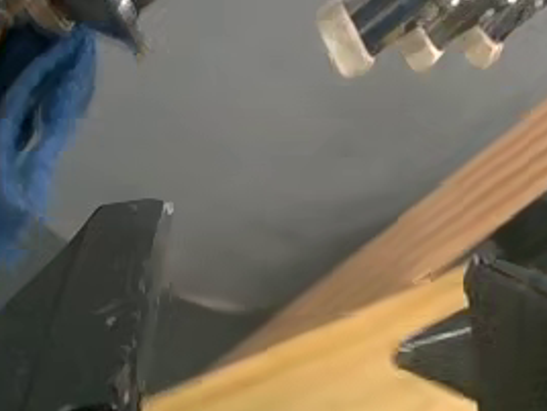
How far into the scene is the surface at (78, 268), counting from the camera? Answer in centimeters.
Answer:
8.1 centimeters
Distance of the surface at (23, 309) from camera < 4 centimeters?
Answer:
No
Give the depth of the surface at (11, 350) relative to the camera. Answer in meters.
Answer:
0.070 meters
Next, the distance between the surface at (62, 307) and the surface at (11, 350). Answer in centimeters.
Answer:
0.7 centimeters
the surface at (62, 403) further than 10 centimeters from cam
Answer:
No
